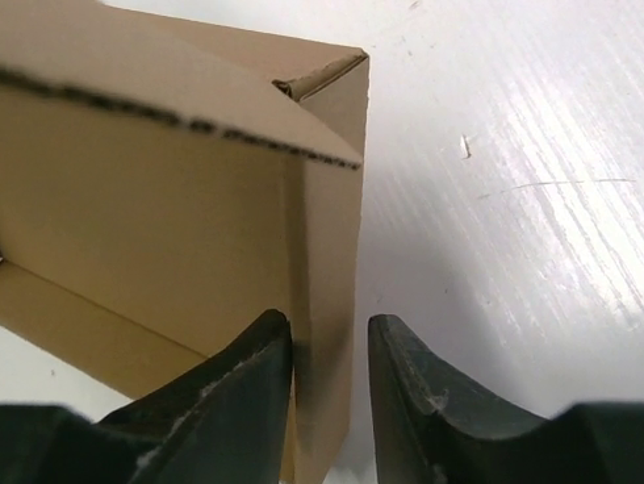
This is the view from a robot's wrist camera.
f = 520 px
I'd like the distance from the camera to point [249, 16]. Give it in mm. No need to be exact. Answer in JSON. -> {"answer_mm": 243}
How far away from the viewer does point [540, 391] sit? Give it in mm. No need to be exact. Answer in JSON. -> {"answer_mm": 154}
Work out how far point [381, 125] is from the camera's viewpoint. Give it in mm. No need to be exact. Answer in JSON. -> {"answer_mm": 198}
How far off is point [157, 362] from whoever took this picture? Give it in mm. No need to be exact. Answer in JSON. -> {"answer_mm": 198}
